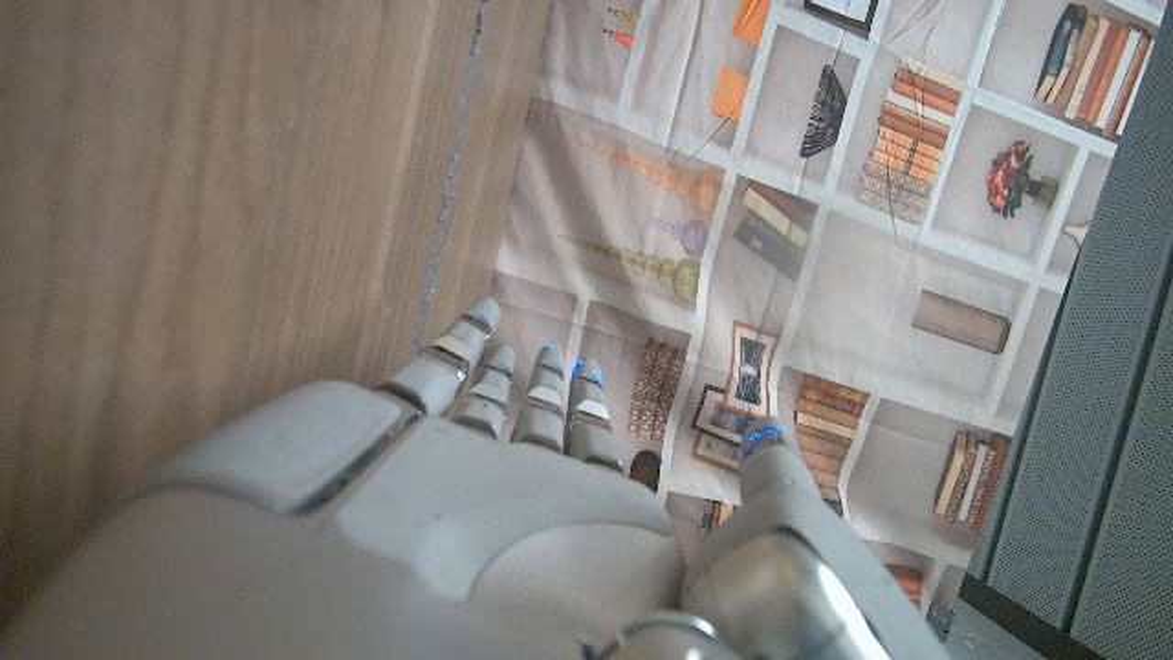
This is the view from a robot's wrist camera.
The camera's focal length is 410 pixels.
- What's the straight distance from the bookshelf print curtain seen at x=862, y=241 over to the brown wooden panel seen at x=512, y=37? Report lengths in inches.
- 19.8 in.
